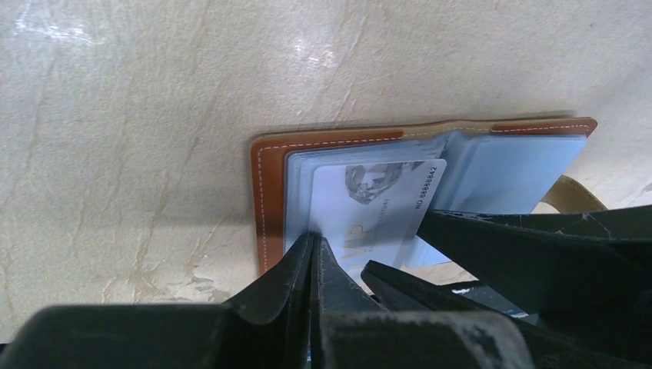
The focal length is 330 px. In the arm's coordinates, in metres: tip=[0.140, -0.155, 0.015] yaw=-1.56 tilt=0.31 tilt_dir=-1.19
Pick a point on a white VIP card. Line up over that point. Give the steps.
White VIP card: at (369, 204)
Where the gripper would land: (306, 222)
Gap right in the picture ≈ 0.024 m
Gap up in the picture ≈ 0.018 m
Picture right, in the arm's axes = (cos(yaw), sin(yaw)) = (cos(-1.56), sin(-1.56)) = (0.011, -1.000)
Picture up, in the arm's axes = (-sin(yaw), cos(yaw)) = (1.000, 0.011)
Move = gap right × picture right + gap up × picture up = 0.024 × (0.011, -1.000) + 0.018 × (1.000, 0.011) = (0.018, -0.024) m
New position = tip + move = (0.140, -0.155) + (0.018, -0.024) = (0.158, -0.179) m
Distance to move = √(0.018² + (-0.024)²) = 0.030 m
Already lined up (within 0.02 m)? 0.030 ≥ 0.02, so no
